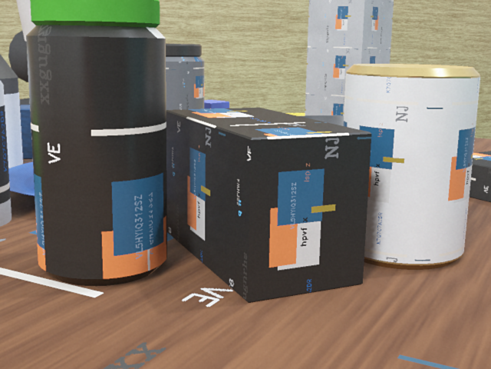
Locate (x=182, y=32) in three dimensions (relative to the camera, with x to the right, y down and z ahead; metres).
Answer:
(-0.292, -0.699, 2.989)

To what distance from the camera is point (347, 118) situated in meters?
0.37

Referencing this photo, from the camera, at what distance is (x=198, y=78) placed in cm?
77.6

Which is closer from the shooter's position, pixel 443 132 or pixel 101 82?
pixel 101 82

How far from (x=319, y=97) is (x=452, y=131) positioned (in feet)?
1.35

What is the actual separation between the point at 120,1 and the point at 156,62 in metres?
0.03

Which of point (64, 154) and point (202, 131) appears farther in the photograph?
point (202, 131)

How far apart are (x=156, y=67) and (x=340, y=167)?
10.3 centimetres

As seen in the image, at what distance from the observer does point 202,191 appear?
1.162 feet

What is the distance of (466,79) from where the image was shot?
1.115 ft

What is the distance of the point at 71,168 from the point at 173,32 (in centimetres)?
276.3

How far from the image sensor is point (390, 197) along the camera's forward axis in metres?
0.35

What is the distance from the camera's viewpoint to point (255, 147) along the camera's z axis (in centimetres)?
29.3

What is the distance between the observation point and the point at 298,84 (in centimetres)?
328.7

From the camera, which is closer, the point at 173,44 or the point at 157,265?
the point at 157,265

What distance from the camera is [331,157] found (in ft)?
1.02

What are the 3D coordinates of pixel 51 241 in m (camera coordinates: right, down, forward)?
(-0.096, 0.028, 0.322)
